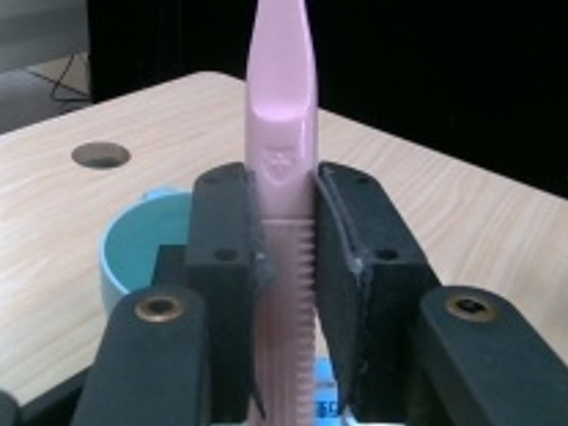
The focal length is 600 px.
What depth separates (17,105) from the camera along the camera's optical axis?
1847 mm

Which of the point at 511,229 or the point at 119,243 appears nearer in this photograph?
the point at 119,243

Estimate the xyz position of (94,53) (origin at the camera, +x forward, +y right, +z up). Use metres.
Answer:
(1.331, -0.441, 0.370)

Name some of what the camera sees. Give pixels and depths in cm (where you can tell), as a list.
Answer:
- cup [138,245]: 25.8 cm
- toothbrush [281,105]

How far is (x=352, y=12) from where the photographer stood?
109.4 centimetres

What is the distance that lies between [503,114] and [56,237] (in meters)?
0.82

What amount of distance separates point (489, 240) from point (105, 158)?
31.2cm

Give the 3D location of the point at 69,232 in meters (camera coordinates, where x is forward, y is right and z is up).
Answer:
(0.393, -0.146, -0.013)

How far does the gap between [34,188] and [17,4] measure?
1.29 metres

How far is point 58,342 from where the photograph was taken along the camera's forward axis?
1.024 ft

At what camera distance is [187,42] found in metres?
1.40

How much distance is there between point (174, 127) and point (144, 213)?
1.021 ft

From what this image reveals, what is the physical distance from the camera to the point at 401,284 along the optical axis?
7.6 cm

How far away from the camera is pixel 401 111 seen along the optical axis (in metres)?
1.10

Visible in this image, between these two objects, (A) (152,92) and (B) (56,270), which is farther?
(A) (152,92)

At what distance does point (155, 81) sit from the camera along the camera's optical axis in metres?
1.44

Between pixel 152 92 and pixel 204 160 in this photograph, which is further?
pixel 152 92

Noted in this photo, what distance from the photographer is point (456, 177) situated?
0.56 m
